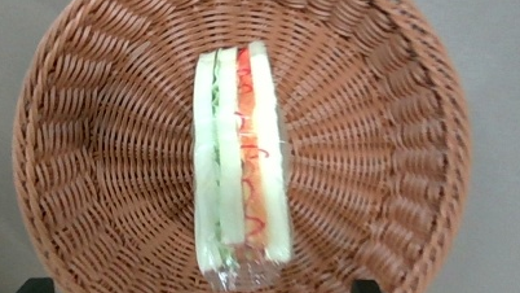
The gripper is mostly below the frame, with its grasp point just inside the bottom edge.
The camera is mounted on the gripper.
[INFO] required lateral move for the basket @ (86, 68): left
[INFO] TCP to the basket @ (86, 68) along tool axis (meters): 0.187
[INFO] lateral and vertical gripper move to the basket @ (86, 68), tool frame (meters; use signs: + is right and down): -0.093, -0.061
